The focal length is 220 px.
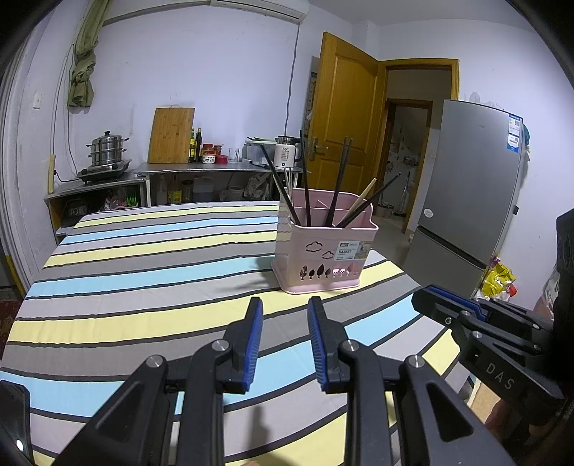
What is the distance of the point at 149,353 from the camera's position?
19.3 centimetres

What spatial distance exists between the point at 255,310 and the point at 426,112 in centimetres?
360.1

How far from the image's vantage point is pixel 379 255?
480mm

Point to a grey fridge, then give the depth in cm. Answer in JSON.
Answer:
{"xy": [470, 194], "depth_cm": 76.8}

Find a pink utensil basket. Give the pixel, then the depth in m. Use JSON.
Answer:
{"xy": [323, 251], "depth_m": 0.313}

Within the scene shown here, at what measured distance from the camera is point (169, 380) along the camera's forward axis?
60 millimetres

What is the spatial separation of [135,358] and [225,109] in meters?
1.76

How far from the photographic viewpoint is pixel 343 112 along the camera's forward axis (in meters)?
1.52

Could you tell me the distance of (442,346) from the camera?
0.812 ft

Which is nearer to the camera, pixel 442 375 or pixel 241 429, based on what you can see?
pixel 241 429

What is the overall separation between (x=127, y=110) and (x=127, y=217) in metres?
1.29

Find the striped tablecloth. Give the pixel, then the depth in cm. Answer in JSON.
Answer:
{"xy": [143, 272], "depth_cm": 31.6}

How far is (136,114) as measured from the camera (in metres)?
1.14

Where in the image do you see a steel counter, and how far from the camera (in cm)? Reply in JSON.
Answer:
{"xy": [215, 168], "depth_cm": 126.0}

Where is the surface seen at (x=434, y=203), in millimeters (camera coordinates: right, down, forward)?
(809, -229, 970)

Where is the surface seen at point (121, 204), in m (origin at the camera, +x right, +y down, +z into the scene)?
(-0.965, -0.245, 1.034)

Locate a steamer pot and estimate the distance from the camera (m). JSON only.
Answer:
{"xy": [107, 151], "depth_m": 0.934}

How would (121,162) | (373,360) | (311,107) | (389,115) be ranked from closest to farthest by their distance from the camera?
(373,360) → (121,162) → (311,107) → (389,115)

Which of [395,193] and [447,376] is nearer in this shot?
[447,376]

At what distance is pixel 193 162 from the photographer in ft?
4.76

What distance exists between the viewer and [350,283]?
36.4cm

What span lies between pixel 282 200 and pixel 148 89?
166.0 centimetres
